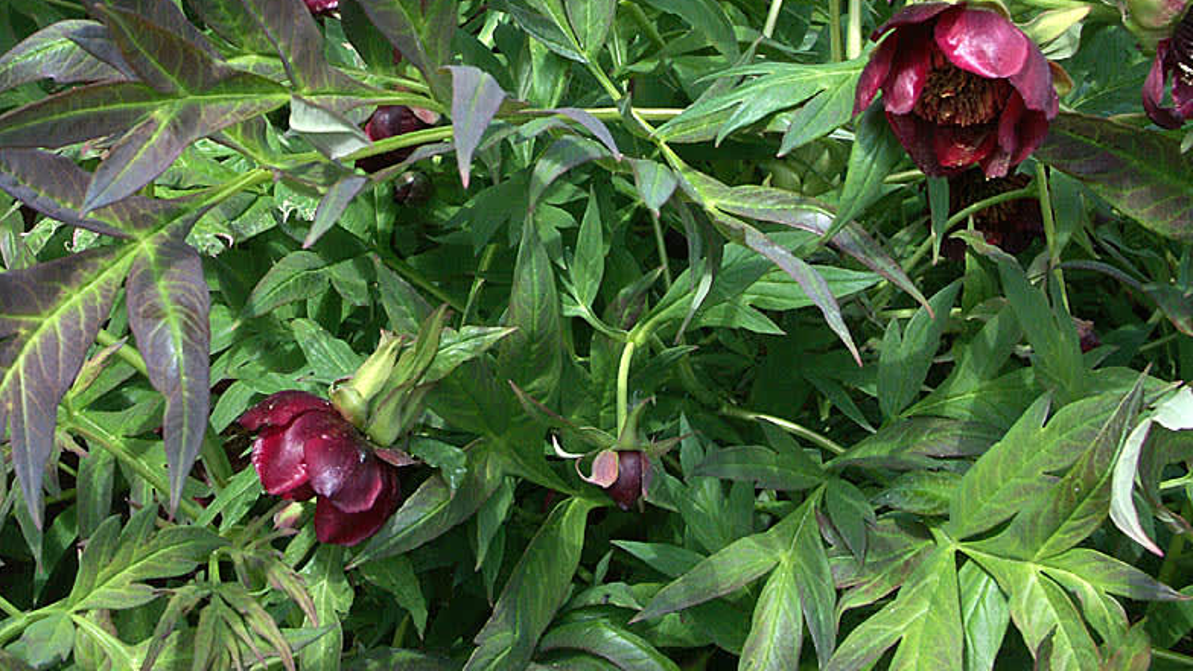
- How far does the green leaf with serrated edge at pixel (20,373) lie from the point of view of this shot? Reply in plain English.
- Roughly 94.8 centimeters.
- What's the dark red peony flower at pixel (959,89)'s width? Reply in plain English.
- About 8.9 centimeters, judging by the image.
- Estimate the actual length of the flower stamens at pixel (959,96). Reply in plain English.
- I'd guess 4.0 centimeters.
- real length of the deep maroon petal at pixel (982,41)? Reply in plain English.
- I'd put the deep maroon petal at pixel (982,41) at 4.4 centimeters.
